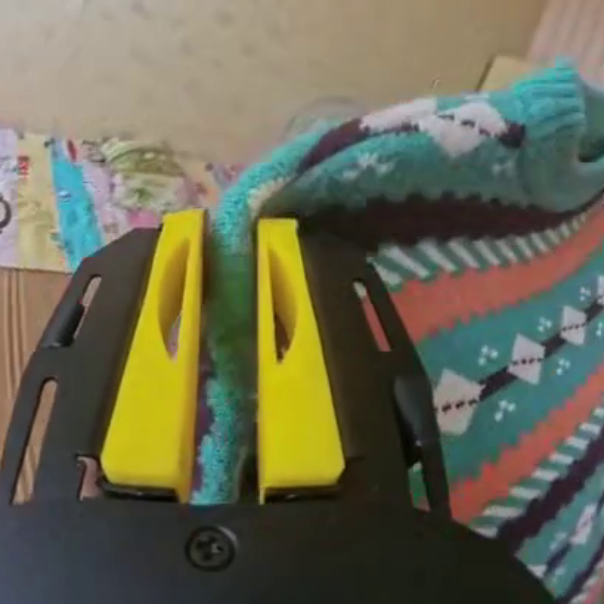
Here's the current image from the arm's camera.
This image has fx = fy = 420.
**Question:** From where this photo was taken, how far away is the point at (462, 47) (m)?
**Answer:** 2.22 m

**Question:** I'd like the distance from the camera to the point at (166, 9). (Unit: m)
**Answer:** 1.28 m

**Question:** How far away from the viewer does the point at (272, 132) sit (m)?
**Answer:** 1.92 m

**Question:** Which sits in front relative to the camera, the point at (366, 33) or the point at (12, 139)?
**Answer:** the point at (12, 139)

